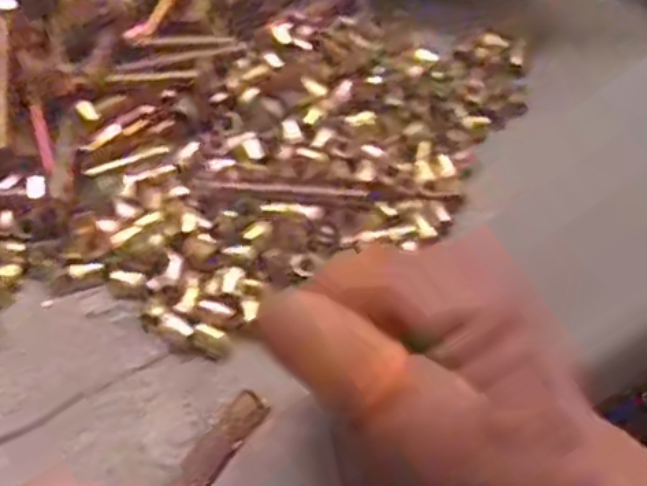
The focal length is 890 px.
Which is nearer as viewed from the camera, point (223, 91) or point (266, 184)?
point (266, 184)

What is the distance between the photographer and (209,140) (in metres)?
0.353

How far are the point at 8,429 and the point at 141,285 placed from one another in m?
0.066

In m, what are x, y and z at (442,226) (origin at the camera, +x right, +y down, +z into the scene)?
(0.043, -0.006, 0.351)

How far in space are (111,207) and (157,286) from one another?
0.044 meters

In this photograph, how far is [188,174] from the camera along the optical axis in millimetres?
339

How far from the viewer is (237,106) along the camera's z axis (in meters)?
0.367

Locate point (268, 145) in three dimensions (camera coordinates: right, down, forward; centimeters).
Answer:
(-2.3, -3.7, 34.8)

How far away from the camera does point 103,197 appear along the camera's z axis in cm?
33.2

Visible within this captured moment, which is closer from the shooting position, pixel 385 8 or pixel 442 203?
pixel 442 203

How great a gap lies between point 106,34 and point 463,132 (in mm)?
150

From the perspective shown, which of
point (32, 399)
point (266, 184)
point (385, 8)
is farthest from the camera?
point (385, 8)

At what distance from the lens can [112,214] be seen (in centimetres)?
33.0

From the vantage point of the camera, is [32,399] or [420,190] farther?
[420,190]

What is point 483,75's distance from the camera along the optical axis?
0.403 metres

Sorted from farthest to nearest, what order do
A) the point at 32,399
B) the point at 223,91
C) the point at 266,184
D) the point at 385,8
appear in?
the point at 385,8
the point at 223,91
the point at 266,184
the point at 32,399

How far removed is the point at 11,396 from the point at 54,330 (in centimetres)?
2.7

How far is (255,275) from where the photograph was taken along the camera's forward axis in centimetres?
31.8

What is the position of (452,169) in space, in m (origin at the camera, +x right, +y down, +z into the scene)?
(0.048, -0.029, 0.365)

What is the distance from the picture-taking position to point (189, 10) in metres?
0.379

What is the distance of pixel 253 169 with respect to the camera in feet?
1.111

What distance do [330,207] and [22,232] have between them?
0.370 ft

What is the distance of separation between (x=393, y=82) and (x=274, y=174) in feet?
0.247
